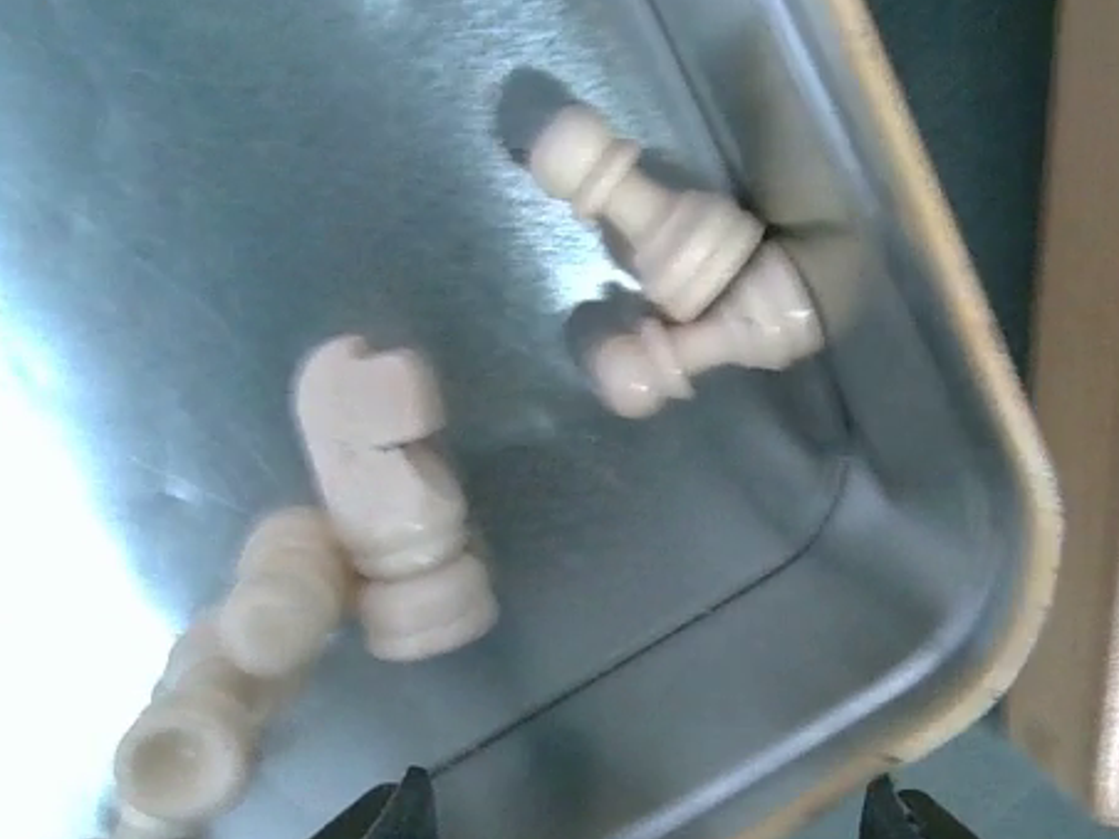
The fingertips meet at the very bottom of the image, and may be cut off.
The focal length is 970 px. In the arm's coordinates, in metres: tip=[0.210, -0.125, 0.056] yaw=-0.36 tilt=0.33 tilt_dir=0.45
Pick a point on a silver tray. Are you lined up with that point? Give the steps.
Silver tray: at (172, 147)
Where the gripper would land: (576, 656)
Offset right in the picture ≈ -0.050 m
Offset up in the picture ≈ 0.070 m
Picture right, in the arm's axes = (cos(yaw), sin(yaw)) = (cos(-0.36), sin(-0.36)) = (0.936, -0.352)
Picture up, in the arm's axes = (-sin(yaw), cos(yaw)) = (0.352, 0.936)
Move = offset right × picture right + offset up × picture up = -0.050 × (0.936, -0.352) + 0.070 × (0.352, 0.936) = (-0.022, 0.083) m
New position = tip + move = (0.210, -0.125) + (-0.022, 0.083) = (0.188, -0.042) m
Distance to move = √((-0.022)² + 0.083²) = 0.086 m
Lined up (within 0.02 m)? 0.086 ≥ 0.02, so no
